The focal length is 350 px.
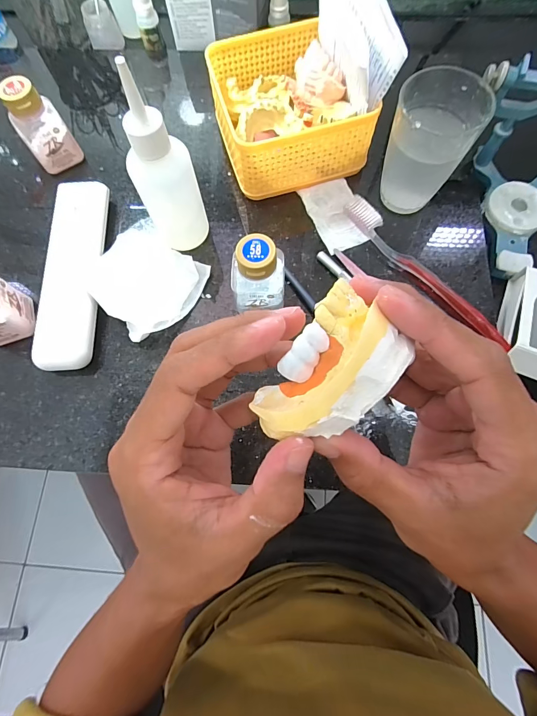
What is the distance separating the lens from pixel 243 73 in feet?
1.141

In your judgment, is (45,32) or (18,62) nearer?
(45,32)

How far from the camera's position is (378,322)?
0.123 meters

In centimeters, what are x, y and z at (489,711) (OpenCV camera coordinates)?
(15.2, 24.2, 23.9)

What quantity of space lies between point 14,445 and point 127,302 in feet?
0.482

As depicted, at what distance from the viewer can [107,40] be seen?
16.94 inches

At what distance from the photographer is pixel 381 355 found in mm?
122

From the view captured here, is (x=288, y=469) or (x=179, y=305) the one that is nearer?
(x=288, y=469)

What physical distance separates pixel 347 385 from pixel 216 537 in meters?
0.082

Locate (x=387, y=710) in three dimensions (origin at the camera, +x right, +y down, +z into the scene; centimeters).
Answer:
(7.9, 23.4, 23.1)

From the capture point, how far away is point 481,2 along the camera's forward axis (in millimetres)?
440

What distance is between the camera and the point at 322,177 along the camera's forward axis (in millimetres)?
339

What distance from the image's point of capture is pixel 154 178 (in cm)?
25.5

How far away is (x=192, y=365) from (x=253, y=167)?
0.818 ft

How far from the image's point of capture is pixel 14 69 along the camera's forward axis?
464 millimetres

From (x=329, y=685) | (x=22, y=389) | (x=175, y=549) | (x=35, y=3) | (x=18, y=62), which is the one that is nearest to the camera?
(x=175, y=549)

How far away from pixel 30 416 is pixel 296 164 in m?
0.317

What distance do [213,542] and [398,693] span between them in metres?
0.227

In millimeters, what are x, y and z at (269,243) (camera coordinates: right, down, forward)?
(1, -82, 248)

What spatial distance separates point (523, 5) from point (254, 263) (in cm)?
51.7

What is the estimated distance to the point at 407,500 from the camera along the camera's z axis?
5.66 inches

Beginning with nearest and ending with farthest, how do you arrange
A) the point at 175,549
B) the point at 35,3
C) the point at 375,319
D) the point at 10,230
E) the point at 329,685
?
the point at 375,319 → the point at 175,549 → the point at 329,685 → the point at 10,230 → the point at 35,3
